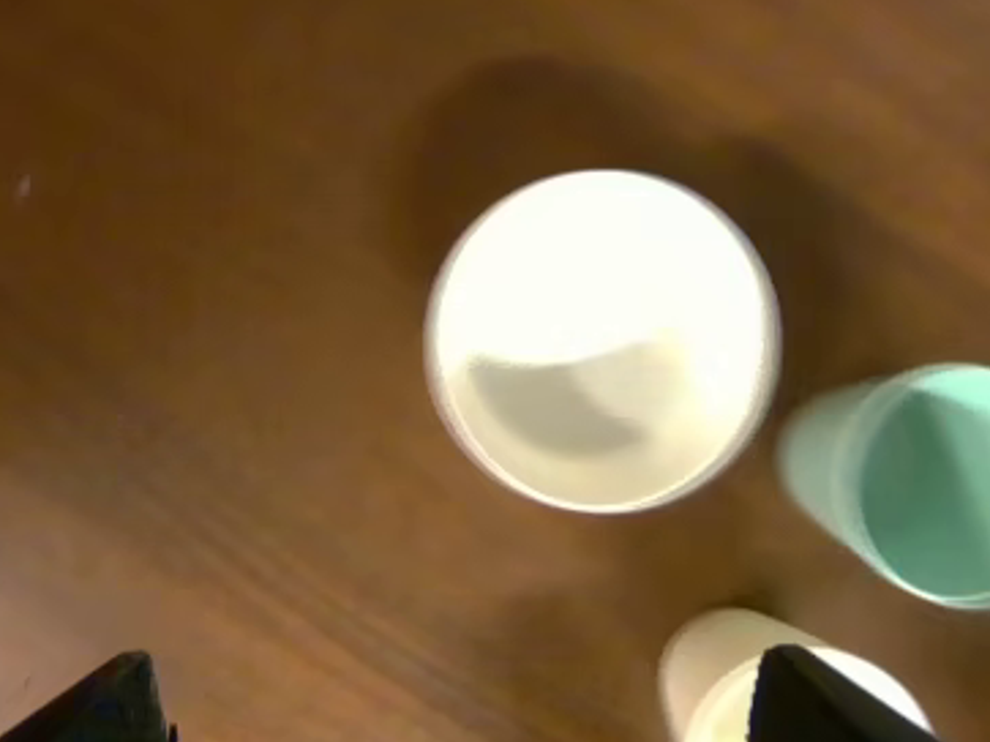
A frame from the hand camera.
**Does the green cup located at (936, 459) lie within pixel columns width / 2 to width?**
yes

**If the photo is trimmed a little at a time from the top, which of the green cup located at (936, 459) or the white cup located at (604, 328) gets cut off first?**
the white cup

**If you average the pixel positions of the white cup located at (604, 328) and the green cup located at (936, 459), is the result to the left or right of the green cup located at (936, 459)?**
left

